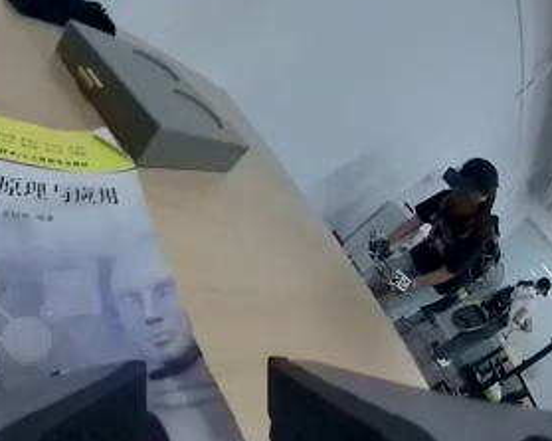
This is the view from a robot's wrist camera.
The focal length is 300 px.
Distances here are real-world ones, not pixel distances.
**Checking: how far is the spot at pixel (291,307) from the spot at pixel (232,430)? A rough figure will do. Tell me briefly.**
Roughly 0.16 metres.

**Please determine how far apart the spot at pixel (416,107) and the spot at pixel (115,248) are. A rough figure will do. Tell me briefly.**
Looks like 1.70 metres.

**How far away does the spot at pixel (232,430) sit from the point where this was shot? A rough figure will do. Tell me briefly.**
Looks like 0.15 metres.

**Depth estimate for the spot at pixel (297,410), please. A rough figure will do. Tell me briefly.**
Close to 0.08 metres.

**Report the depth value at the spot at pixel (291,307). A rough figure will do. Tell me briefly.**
I'd estimate 0.30 metres.

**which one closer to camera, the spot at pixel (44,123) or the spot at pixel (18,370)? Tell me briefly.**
The spot at pixel (18,370) is the nearer one.

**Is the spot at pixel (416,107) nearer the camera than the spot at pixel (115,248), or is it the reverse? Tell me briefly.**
The spot at pixel (115,248) is closest.

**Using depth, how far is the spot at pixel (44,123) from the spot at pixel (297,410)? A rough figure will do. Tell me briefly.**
Somewhere around 0.27 metres.

